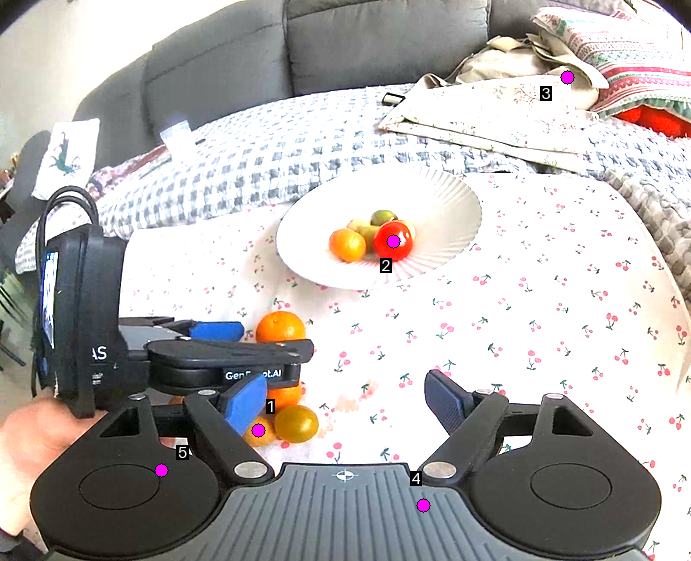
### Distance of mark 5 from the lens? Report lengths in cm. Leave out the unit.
5.1

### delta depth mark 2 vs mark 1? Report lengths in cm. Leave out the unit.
7.8

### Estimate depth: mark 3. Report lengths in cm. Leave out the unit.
35.4

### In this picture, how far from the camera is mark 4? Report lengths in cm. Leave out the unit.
4.7

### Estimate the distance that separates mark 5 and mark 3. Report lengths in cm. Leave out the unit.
66.1

